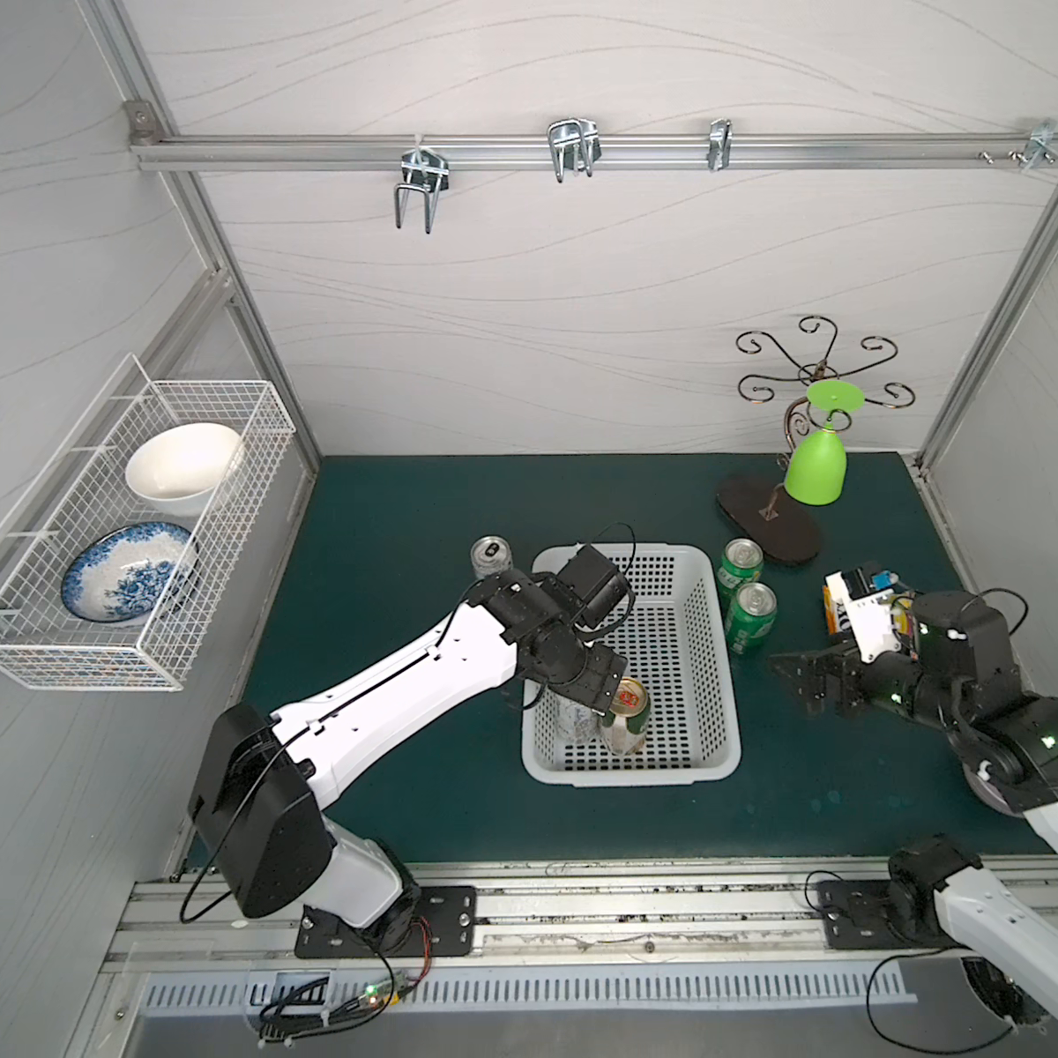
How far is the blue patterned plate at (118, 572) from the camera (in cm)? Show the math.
Opposite edges: (93, 621), (143, 522)
Physical span: about 10.4 cm
Span in pixels = sqrt((143 - 93)^2 + (621 - 522)^2) = 111 px
Focal length: about 650 px
Distance = focal length * physical span / span in pixels = 650 * 10.4 / 111 = 60.9 cm
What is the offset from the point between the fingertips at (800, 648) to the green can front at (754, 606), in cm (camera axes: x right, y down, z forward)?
-0.9, -2.3, 18.1
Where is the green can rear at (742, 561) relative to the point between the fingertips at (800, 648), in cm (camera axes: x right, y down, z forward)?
-1.4, -8.4, 23.1
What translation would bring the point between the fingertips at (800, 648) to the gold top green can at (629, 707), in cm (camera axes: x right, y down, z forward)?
-19.0, 8.8, 7.2
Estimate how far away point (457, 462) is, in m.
1.221
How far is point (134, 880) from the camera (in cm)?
77.3
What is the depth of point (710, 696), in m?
0.862
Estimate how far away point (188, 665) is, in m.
0.608
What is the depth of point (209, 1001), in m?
0.701
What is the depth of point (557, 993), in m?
0.711
